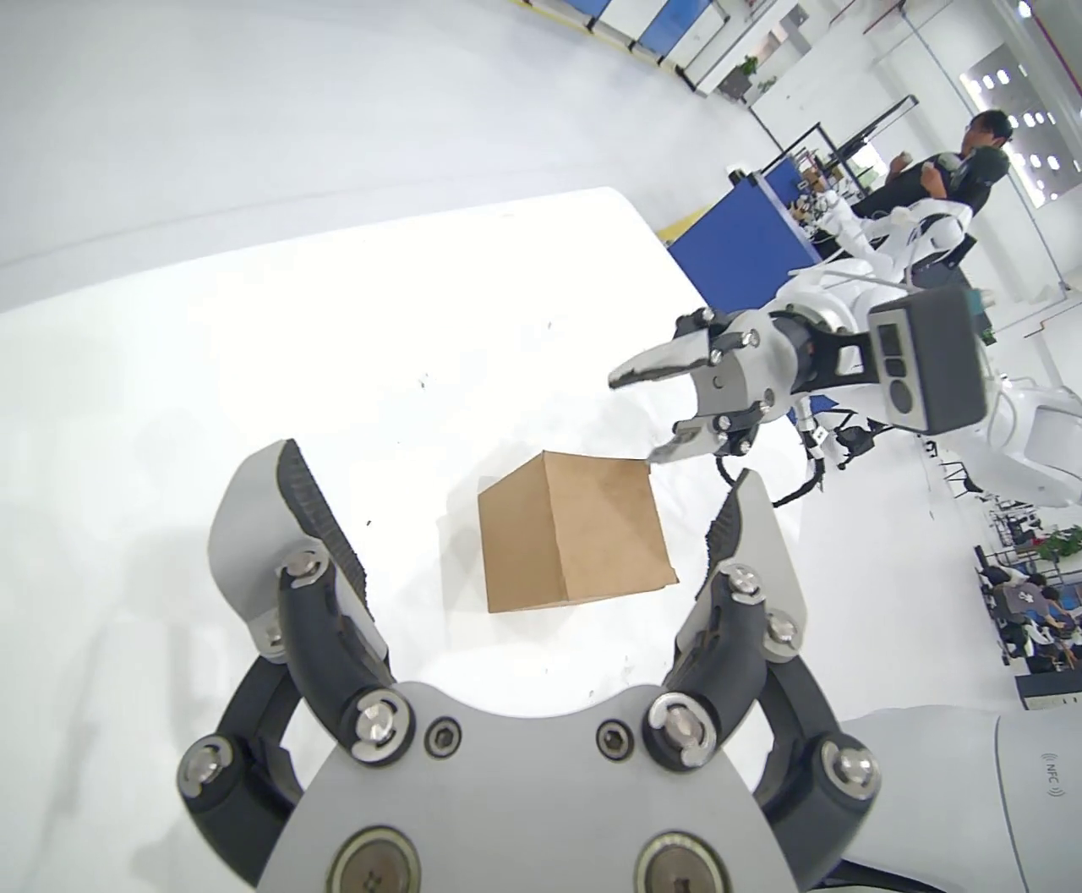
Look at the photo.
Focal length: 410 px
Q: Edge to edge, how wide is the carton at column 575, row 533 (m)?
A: approximately 0.083 metres
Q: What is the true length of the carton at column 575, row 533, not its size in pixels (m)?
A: approximately 0.117 metres
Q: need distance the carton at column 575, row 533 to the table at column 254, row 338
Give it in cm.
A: approximately 22.3 centimetres
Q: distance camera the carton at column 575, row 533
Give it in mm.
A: approximately 221 millimetres
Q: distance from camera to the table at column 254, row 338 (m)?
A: approximately 0.239 metres
